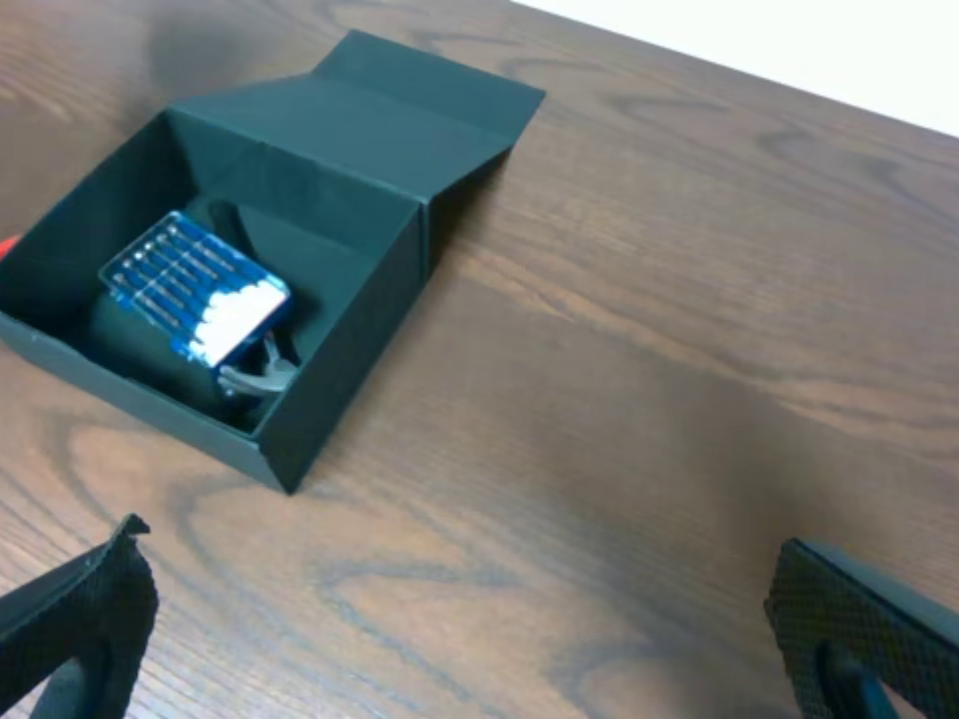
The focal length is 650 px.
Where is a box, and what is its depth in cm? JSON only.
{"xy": [330, 152], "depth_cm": 42.7}
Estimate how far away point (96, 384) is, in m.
0.38
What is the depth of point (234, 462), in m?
0.37
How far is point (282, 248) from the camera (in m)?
0.47
